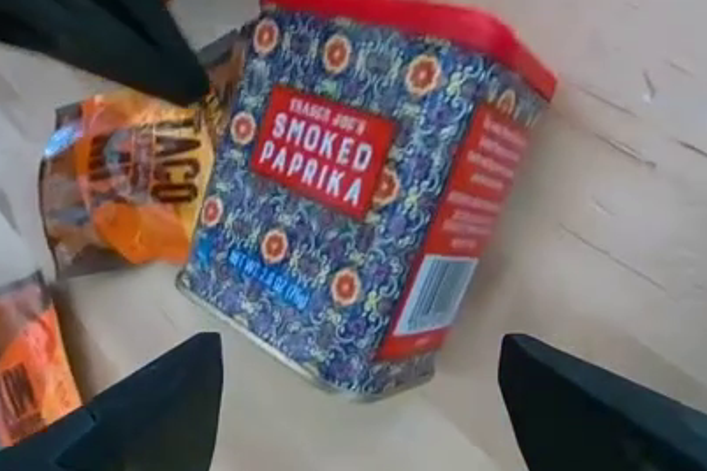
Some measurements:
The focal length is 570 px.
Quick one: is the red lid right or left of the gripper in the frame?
Right
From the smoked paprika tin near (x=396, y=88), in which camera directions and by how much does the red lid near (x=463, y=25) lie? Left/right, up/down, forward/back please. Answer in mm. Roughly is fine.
12 mm to the right, then 10 mm up, then 7 mm back
